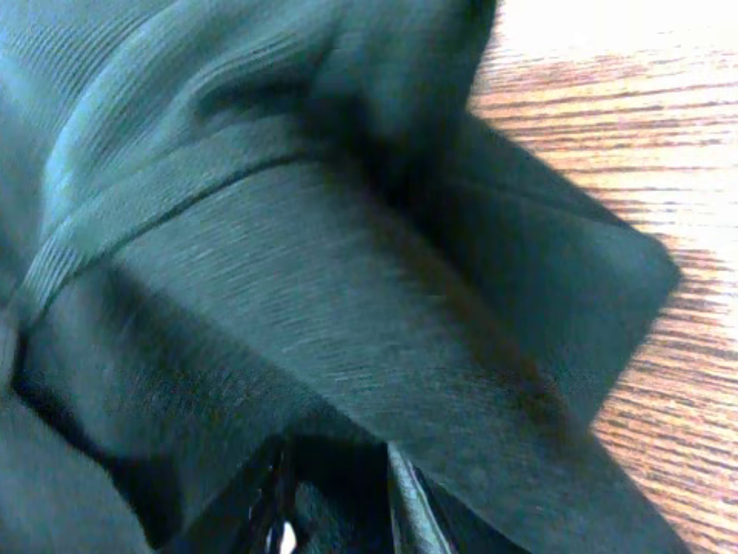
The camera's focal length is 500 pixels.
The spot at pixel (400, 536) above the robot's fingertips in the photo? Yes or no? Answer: no
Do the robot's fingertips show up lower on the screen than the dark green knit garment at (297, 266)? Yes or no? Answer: yes
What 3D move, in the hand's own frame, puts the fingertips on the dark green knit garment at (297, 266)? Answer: 0.9cm left; 3.3cm up; 1.5cm forward
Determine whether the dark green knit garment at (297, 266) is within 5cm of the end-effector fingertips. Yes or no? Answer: yes
